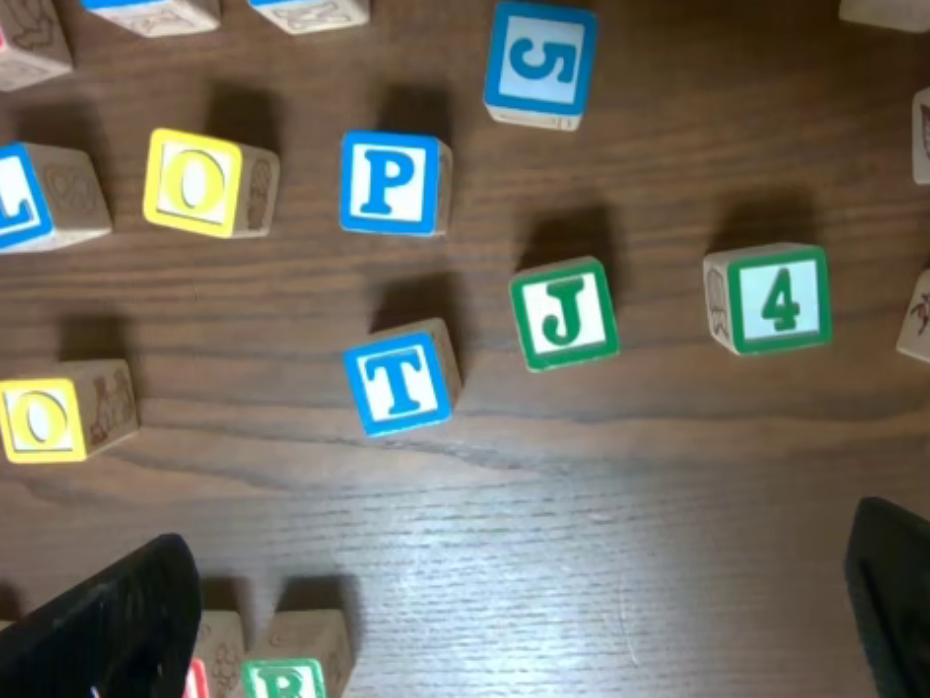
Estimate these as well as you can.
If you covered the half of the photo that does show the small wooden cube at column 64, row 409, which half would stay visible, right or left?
Right

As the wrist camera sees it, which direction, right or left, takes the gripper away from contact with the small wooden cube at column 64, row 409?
Right

